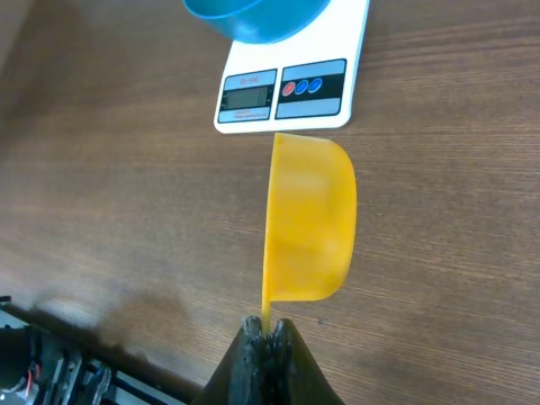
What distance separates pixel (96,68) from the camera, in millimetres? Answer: It's 617 mm away.
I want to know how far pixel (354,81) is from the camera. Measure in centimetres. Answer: About 34.5 cm.
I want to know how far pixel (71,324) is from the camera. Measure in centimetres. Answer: Looks like 43.7 cm.
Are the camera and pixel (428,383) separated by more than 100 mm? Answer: Yes.
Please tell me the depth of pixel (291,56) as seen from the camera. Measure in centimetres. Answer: Its depth is about 36.5 cm.
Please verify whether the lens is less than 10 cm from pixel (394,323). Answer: No.
